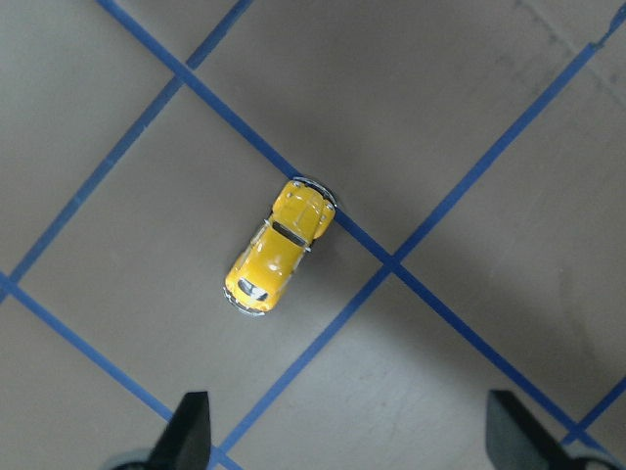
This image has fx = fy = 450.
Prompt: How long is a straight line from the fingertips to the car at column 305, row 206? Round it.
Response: 23 cm

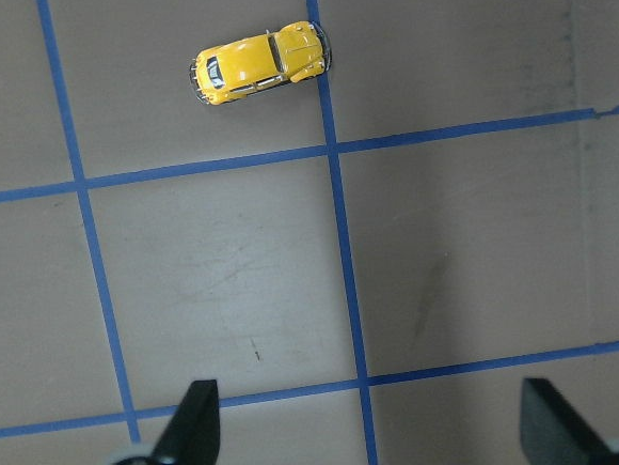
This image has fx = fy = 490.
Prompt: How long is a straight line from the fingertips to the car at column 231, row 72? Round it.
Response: 33 cm

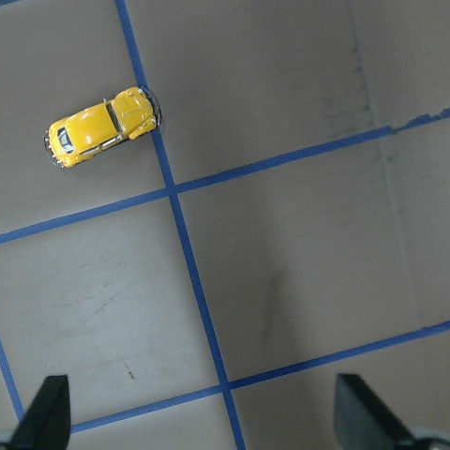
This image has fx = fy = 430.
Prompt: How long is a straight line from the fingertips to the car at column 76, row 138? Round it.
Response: 33 cm

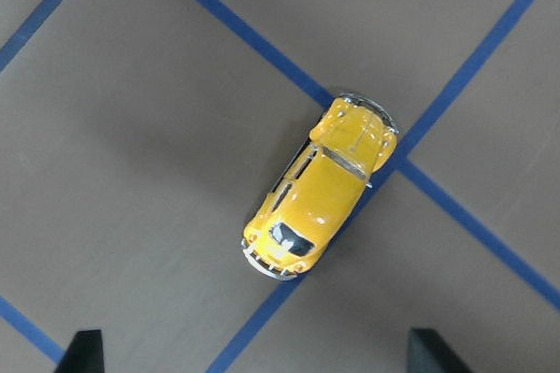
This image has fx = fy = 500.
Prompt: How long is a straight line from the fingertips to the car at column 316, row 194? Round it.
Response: 14 cm

